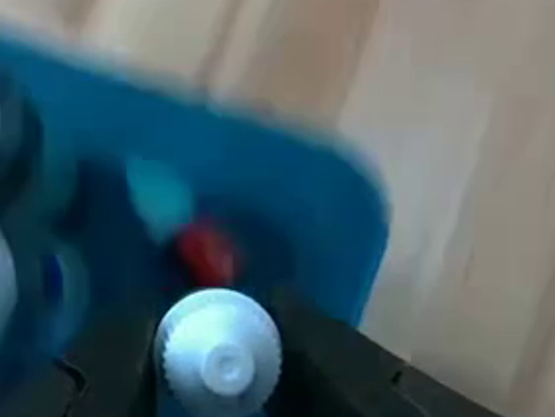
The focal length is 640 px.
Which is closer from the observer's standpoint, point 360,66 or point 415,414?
point 415,414

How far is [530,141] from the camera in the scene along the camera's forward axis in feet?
0.720

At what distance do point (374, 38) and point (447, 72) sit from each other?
26mm

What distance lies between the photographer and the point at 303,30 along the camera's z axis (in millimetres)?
220

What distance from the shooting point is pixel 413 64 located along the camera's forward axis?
8.70 inches

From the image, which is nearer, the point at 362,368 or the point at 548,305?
the point at 362,368

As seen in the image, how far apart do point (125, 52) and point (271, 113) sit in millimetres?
54

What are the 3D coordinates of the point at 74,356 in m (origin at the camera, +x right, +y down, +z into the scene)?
(-0.024, 0.018, 0.073)

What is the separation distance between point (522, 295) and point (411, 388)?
14.8 centimetres

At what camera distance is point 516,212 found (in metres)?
0.215

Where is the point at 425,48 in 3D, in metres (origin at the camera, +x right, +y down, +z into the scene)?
(0.047, -0.053, 0.222)

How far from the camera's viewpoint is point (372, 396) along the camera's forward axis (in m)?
0.071

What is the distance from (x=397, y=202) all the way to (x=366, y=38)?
56 mm

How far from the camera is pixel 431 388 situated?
7.5 centimetres

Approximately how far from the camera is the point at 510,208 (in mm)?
215

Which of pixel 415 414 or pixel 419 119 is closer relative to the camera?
pixel 415 414

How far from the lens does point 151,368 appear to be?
0.077 m

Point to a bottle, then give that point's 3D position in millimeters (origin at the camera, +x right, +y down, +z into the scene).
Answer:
(218, 356), at (-8, 18, 79)

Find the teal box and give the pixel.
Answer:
(326, 220)
